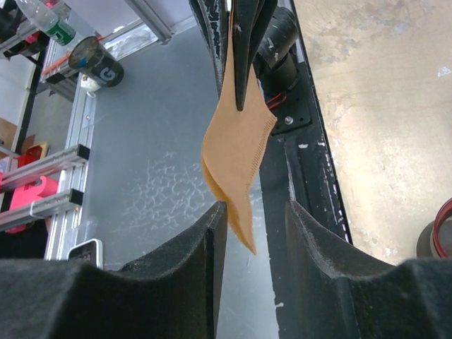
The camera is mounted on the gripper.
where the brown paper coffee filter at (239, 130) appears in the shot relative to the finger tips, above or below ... above
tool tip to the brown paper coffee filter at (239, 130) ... 4 cm
